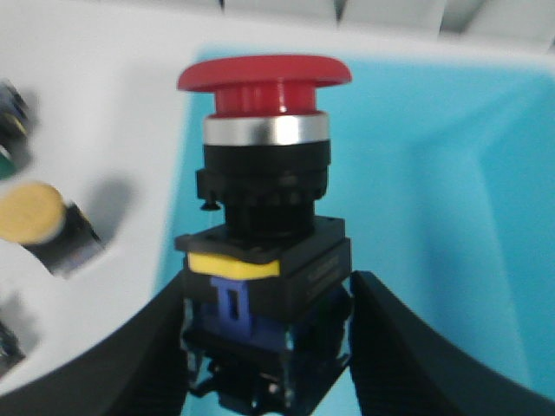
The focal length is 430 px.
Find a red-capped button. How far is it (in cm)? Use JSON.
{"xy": [261, 86], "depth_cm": 8.7}
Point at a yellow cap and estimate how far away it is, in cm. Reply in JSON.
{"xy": [31, 208], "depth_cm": 24.9}
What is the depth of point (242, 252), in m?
0.084
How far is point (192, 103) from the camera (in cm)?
27.0
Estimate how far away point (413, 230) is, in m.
0.343
